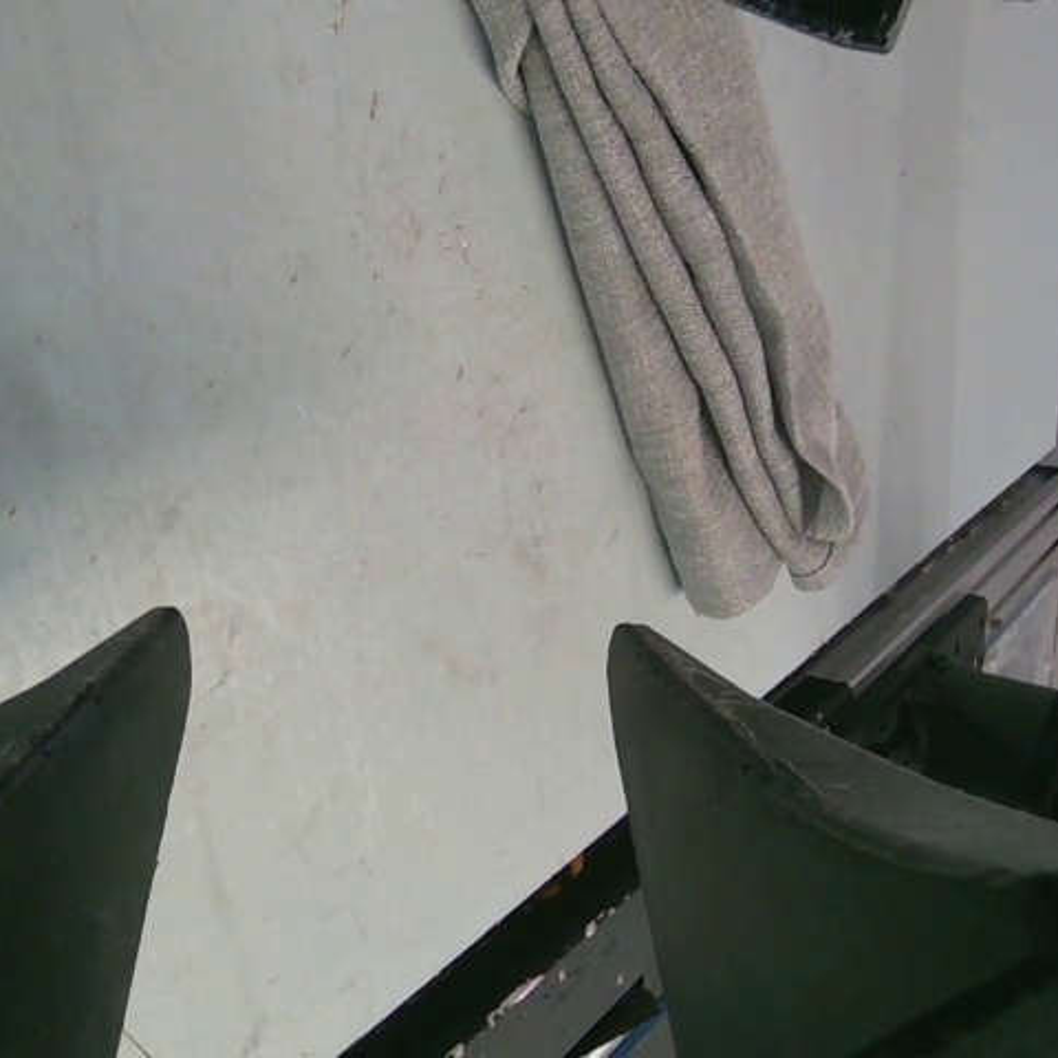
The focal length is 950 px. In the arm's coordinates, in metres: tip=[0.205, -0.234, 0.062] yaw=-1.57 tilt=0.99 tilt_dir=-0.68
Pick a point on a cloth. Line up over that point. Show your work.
Cloth: pixel (627, 71)
Spot straight below the gripper: (206, 587)
Gap right in the image ~ 0.125 m
Gap up in the image ~ 0.119 m
Image right, in the arm's axes = (cos(yaw), sin(yaw)) = (cos(-1.57), sin(-1.57)) = (0.001, -1.000)
Image up, in the arm's axes = (-sin(yaw), cos(yaw)) = (1.000, 0.001)
Move = gap right * image right + gap up * image up = 0.125 * (0.001, -1.000) + 0.119 * (1.000, 0.001) = (0.119, -0.125) m
Goal = tip + move = (0.205, -0.234) + (0.119, -0.125) = (0.324, -0.359) m
Distance to move = sqrt(0.119**2 + (-0.125)**2) = 0.173 m
Already lined up (within 0.02 m)? 0.173 >= 0.02, so no
